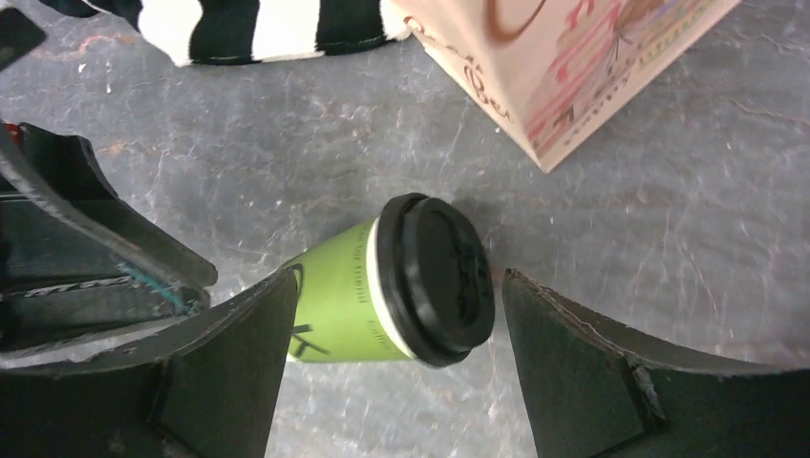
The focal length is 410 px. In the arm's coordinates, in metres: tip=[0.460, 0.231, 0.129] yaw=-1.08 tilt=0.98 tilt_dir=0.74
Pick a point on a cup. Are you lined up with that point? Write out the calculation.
Cup: pixel (350, 306)
Going straight down, the gripper lands at: (421, 273)
Gap right in the picture ~ -0.036 m
Gap up in the picture ~ -0.017 m
Picture right, in the arm's axes = (cos(yaw), sin(yaw)) = (cos(-1.08), sin(-1.08)) = (0.471, -0.882)
Picture up, in the arm's axes = (-sin(yaw), cos(yaw)) = (0.882, 0.471)
Move = gap right * picture right + gap up * picture up = -0.036 * (0.471, -0.882) + (-0.017) * (0.882, 0.471) = (-0.032, 0.024) m
New position = tip + move = (0.460, 0.231) + (-0.032, 0.024) = (0.428, 0.255) m
Length of the move = sqrt((-0.032)**2 + 0.024**2) = 0.040 m
Lined up (within 0.02 m)? 0.040 >= 0.02, so no
